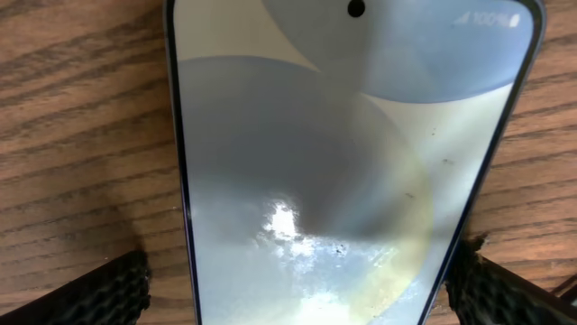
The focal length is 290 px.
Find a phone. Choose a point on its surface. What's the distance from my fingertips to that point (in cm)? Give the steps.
Where the fingertips would meet: pixel (286, 266), depth ≈ 9.5 cm
Phone: pixel (345, 96), depth ≈ 6.3 cm
Forward = object depth − fingertip depth = 6.3 − 9.5 = -3.2 cm
Right of the fingertips ≈ 1.3 cm
Down from the fingertips ≈ -4.8 cm
Straight-line distance = √(forward² + right² + down²) = √((-3.2)² + 1.3² + (-4.8)²) = 5.9 cm
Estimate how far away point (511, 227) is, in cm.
9.0
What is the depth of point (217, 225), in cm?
8.0
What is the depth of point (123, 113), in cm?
7.4
